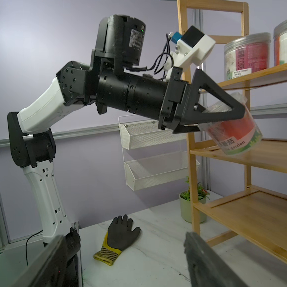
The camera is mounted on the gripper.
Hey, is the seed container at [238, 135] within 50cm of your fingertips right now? yep
